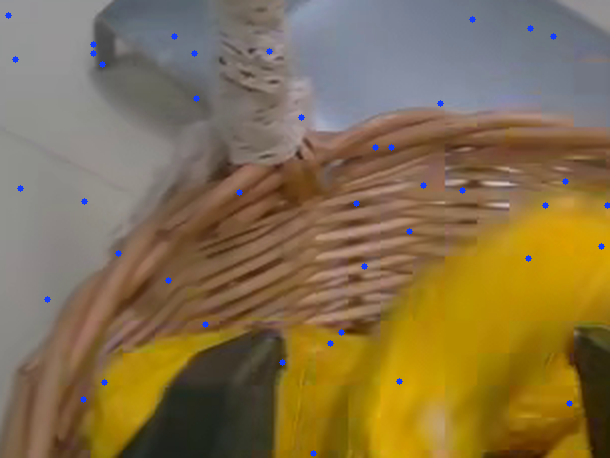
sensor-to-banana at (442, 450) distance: 0.098 meters
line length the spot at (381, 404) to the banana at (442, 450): 0.010 meters
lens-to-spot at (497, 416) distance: 0.107 meters
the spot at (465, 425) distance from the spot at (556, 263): 0.029 meters
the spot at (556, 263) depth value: 0.114 meters
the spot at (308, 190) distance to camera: 0.209 meters
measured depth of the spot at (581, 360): 0.099 meters
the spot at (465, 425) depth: 0.101 meters
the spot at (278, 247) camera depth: 0.210 meters
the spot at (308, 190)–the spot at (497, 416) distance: 0.111 meters
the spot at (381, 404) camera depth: 0.100 meters
